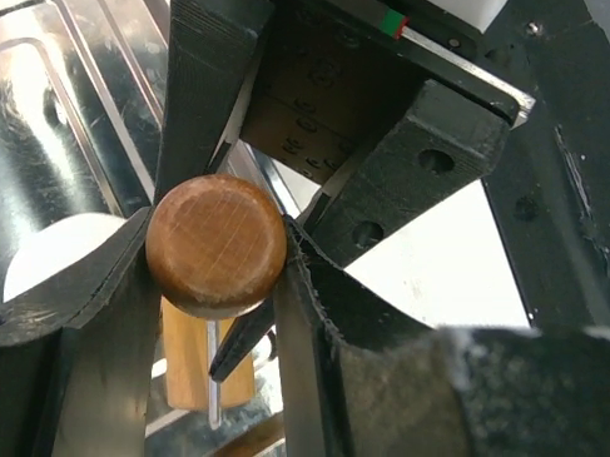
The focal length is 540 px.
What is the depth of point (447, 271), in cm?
30.4
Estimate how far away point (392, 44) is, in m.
0.113
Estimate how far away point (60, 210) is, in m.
0.281
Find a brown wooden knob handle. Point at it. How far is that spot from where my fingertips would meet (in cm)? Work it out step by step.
Where the fingertips would meet: pixel (220, 225), depth ≈ 14.9 cm
Brown wooden knob handle: pixel (217, 231), depth ≈ 10.1 cm
Forward = object depth - fingertip depth = 10.1 - 14.9 = -4.8 cm
Right of the fingertips ≈ 0.1 cm
Down from the fingertips ≈ -0.4 cm
Straight-line distance = √(forward² + right² + down²) = √((-4.8)² + 0.1² + (-0.4)²) = 4.8 cm
